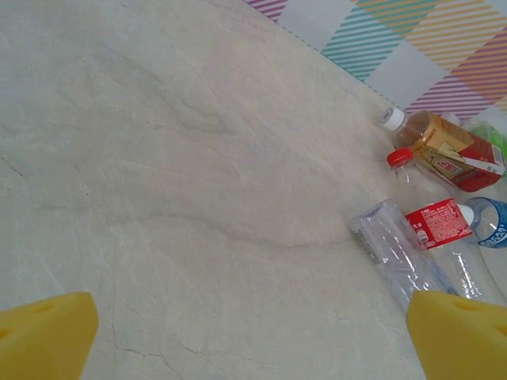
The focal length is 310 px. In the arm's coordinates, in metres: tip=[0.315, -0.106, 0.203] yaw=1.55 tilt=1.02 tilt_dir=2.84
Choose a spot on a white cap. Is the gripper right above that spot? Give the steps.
White cap: at (393, 116)
Where the gripper would land: (151, 340)
Error right in the picture: about 0.270 m
Error up in the picture: about 0.276 m
Picture right, in the arm's axes = (cos(yaw), sin(yaw)) = (cos(1.55), sin(1.55)) = (0.021, 1.000)
Picture up, in the arm's axes = (-sin(yaw), cos(yaw)) = (-1.000, 0.021)
Move = error right * picture right + error up * picture up = 0.270 * (0.021, 1.000) + 0.276 * (-1.000, 0.021) = (-0.270, 0.276) m
New position = tip + move = (0.315, -0.106) + (-0.270, 0.276) = (0.045, 0.170) m
Length of the move = sqrt((-0.270)^2 + 0.276^2) = 0.386 m
Lined up (within 0.02 m)? 0.386 >= 0.02, so no
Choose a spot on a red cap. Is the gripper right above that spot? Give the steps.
Red cap: at (400, 156)
Where the gripper would land: (151, 340)
Error right in the picture: about 0.268 m
Error up in the picture: about 0.213 m
Picture right, in the arm's axes = (cos(yaw), sin(yaw)) = (cos(1.55), sin(1.55)) = (0.021, 1.000)
Picture up, in the arm's axes = (-sin(yaw), cos(yaw)) = (-1.000, 0.021)
Move = error right * picture right + error up * picture up = 0.268 * (0.021, 1.000) + 0.213 * (-1.000, 0.021) = (-0.207, 0.272) m
New position = tip + move = (0.315, -0.106) + (-0.207, 0.272) = (0.108, 0.166) m
Length of the move = sqrt((-0.207)^2 + 0.272^2) = 0.342 m
Lined up (within 0.02 m)? 0.342 >= 0.02, so no
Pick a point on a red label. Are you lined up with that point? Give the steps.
Red label: at (439, 223)
Where the gripper would land: (151, 340)
Error right in the picture: about 0.289 m
Error up in the picture: about 0.120 m
Picture right, in the arm's axes = (cos(yaw), sin(yaw)) = (cos(1.55), sin(1.55)) = (0.021, 1.000)
Picture up, in the arm's axes = (-sin(yaw), cos(yaw)) = (-1.000, 0.021)
Move = error right * picture right + error up * picture up = 0.289 * (0.021, 1.000) + 0.120 * (-1.000, 0.021) = (-0.114, 0.292) m
New position = tip + move = (0.315, -0.106) + (-0.114, 0.292) = (0.201, 0.186) m
Length of the move = sqrt((-0.114)^2 + 0.292^2) = 0.313 m
Lined up (within 0.02 m)? 0.313 >= 0.02, so no
